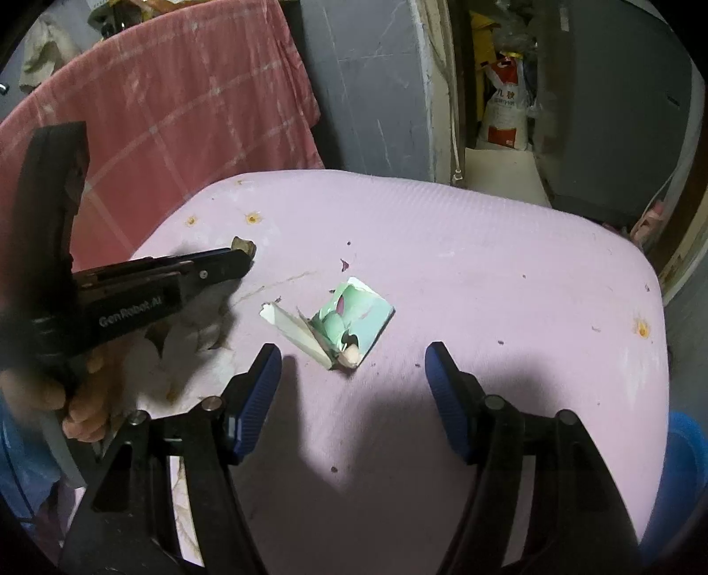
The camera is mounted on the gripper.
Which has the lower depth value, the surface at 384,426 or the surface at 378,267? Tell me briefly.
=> the surface at 384,426
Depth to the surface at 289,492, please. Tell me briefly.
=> It's 0.084 m away.
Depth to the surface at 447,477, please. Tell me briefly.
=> About 0.077 m from the camera.
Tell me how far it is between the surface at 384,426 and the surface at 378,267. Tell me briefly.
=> About 0.084 m, straight-line.
